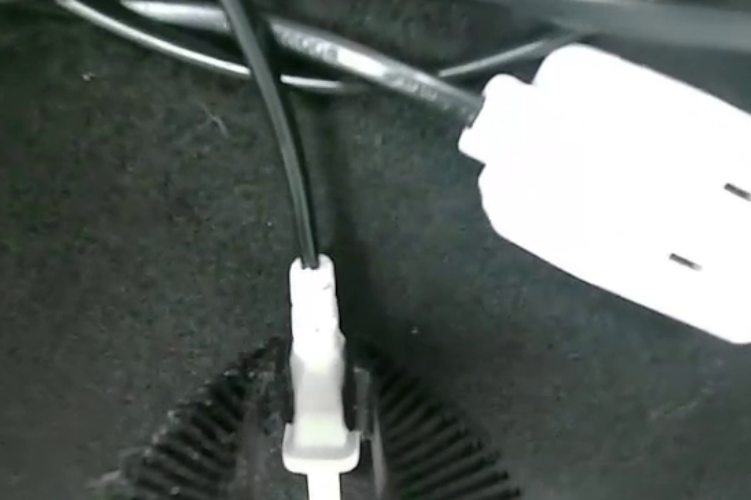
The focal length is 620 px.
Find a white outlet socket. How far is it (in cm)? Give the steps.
Position in the image: (646, 218)
Endpoints: (600, 286), (685, 84)
Size in the image = sqrt((685 - 600)^2 + (286 - 84)^2) = 219 px
True size ≈ 3.2 cm
Depth = focal length * true size / size in the image = 620 * 3.2 / 219 = 9.1 cm
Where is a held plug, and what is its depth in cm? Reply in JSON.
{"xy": [318, 381], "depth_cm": 11.9}
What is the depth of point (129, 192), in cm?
11.4
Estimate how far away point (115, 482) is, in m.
0.090
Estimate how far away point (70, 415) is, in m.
0.141
